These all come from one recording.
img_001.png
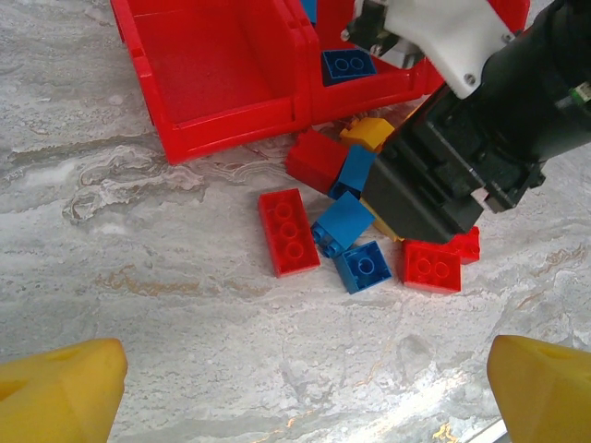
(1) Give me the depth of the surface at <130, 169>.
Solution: roughly 28.8 cm
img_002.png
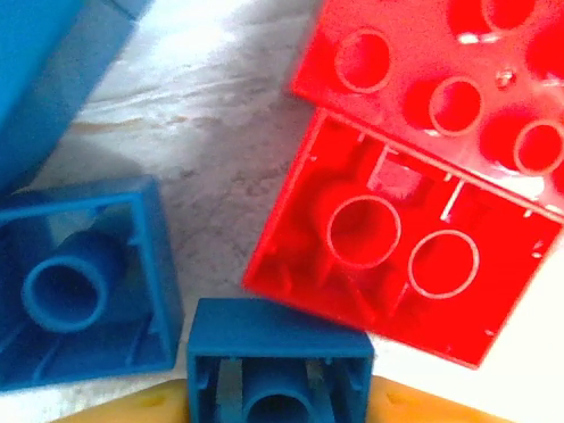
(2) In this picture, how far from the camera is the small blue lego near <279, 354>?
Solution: roughly 7.3 cm
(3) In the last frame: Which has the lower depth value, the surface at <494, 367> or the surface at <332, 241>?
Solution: the surface at <332, 241>
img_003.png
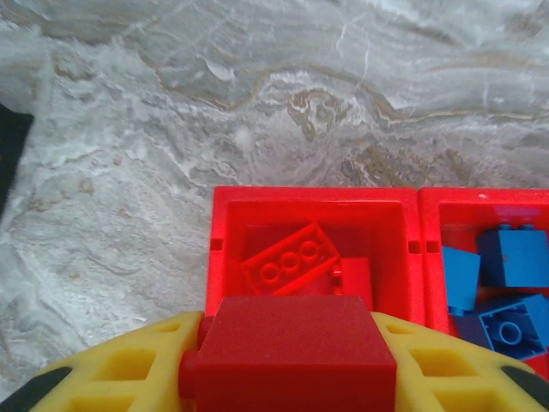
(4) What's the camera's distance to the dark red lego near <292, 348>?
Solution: roughly 6.4 cm
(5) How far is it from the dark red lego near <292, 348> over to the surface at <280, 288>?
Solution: roughly 17.7 cm
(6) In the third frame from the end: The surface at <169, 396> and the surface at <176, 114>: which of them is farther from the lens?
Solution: the surface at <176, 114>
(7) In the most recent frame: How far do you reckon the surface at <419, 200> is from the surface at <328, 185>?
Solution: roughly 9.5 cm
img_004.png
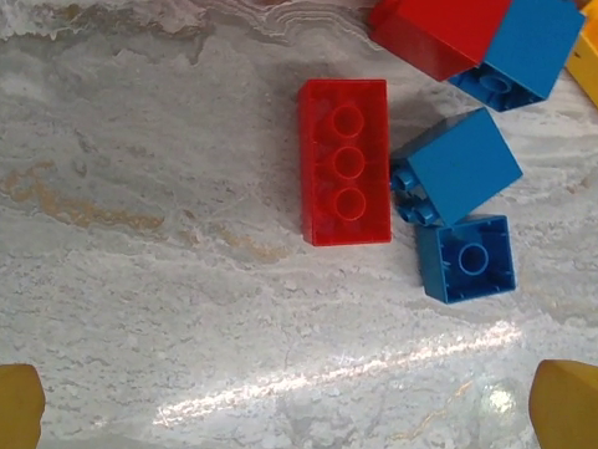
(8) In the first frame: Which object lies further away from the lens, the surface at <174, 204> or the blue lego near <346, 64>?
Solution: the blue lego near <346, 64>
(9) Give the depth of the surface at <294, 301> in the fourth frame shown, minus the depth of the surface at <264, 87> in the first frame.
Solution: -12.3 cm
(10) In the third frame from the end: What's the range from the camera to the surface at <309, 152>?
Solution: roughly 7.0 cm
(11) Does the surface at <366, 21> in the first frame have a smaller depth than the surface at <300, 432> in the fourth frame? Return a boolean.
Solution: true
